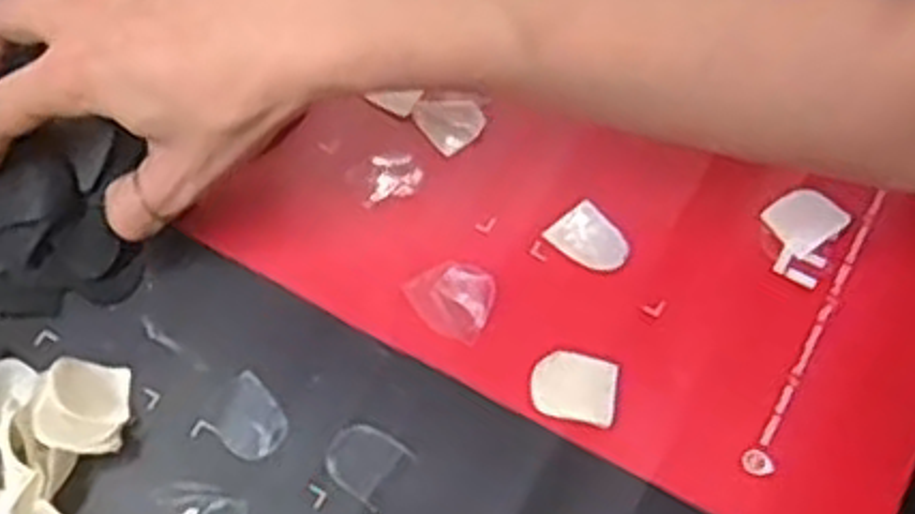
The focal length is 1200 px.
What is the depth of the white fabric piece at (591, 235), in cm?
46.2
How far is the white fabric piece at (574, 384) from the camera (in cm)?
43.2
